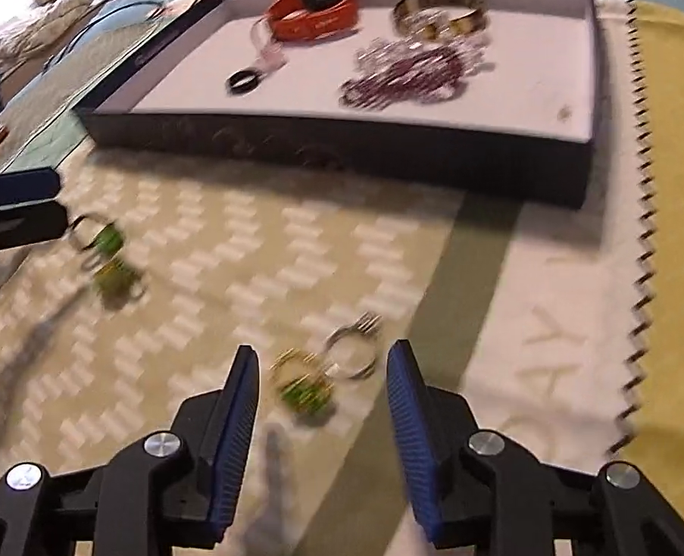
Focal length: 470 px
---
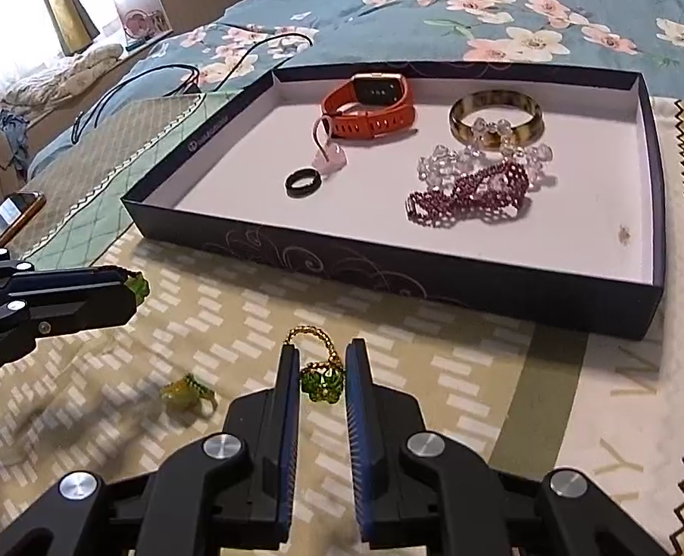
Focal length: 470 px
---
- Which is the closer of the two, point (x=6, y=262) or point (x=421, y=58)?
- Point (x=6, y=262)
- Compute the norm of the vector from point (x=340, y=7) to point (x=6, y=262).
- Roughly 38.4 inches
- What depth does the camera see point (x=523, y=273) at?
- Roughly 6.4 inches
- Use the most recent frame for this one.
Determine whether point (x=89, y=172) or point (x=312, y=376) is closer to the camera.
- Point (x=312, y=376)
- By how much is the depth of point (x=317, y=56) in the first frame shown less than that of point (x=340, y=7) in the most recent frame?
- 25.9 inches
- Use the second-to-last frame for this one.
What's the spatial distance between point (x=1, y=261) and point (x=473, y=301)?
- Roughly 10.3 inches
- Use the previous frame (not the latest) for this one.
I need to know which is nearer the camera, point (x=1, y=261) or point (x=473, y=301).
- Point (x=473, y=301)
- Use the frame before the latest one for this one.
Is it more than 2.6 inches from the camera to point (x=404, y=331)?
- Yep
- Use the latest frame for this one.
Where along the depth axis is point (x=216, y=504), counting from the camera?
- Roughly 2.8 inches
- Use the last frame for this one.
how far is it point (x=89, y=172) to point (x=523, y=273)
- Roughly 16.4 inches
